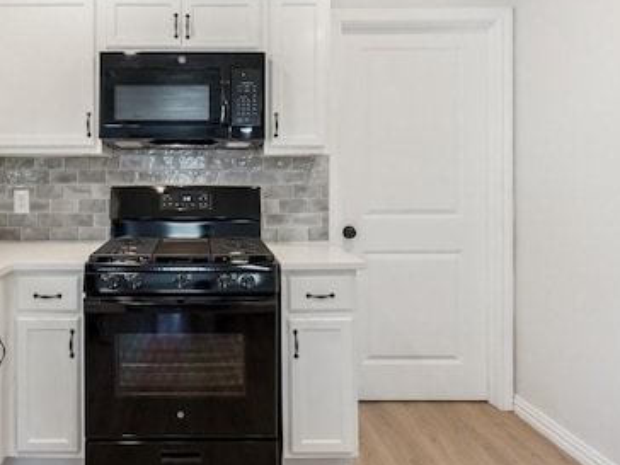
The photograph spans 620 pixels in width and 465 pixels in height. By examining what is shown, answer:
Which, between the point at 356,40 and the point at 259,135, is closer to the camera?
the point at 259,135

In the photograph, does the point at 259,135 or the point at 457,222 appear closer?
the point at 259,135

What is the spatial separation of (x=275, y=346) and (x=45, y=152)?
143cm

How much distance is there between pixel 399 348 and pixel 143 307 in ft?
5.32

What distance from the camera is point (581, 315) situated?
2599 mm

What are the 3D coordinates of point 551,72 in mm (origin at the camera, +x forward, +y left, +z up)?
(2702, -1155, 791)

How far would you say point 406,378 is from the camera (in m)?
3.16

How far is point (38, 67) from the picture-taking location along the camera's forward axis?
2.31 meters

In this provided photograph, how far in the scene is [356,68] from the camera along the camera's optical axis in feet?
9.63

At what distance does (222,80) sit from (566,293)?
1.88m

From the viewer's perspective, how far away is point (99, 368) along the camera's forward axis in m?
2.04

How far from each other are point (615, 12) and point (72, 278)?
2.48m

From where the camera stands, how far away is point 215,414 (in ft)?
6.99

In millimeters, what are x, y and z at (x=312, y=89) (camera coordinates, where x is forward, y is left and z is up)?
(2523, -6, 696)

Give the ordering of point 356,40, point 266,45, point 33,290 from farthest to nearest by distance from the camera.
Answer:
point 356,40
point 266,45
point 33,290

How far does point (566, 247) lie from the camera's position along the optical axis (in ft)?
8.75

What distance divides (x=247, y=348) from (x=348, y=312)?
452mm

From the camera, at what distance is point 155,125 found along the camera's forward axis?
2331mm

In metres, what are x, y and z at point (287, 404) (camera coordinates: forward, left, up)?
(2.28, 0.11, -0.71)

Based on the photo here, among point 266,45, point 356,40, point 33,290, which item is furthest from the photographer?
point 356,40

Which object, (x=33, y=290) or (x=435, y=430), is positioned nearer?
(x=33, y=290)

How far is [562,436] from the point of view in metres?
2.76

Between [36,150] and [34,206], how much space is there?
420mm
